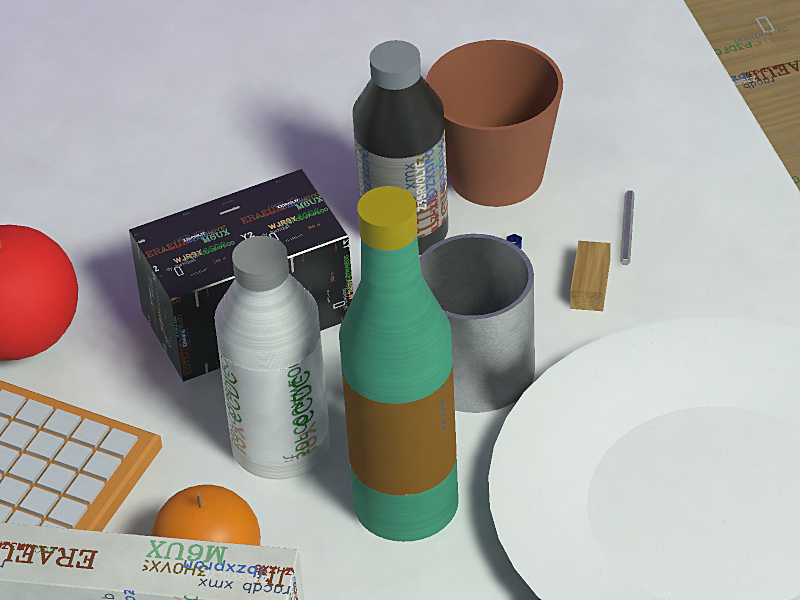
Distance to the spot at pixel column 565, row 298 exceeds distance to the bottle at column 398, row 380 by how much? 0.22 metres
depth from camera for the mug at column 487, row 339 1.53 metres
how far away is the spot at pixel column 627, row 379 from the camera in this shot 1.57 metres
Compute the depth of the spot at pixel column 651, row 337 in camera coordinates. 1.58 metres
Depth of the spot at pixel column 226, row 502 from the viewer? 1.46 metres
